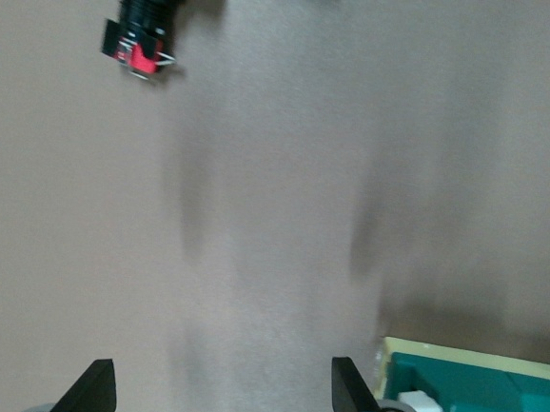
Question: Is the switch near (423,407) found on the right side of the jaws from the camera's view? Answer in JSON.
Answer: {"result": true}

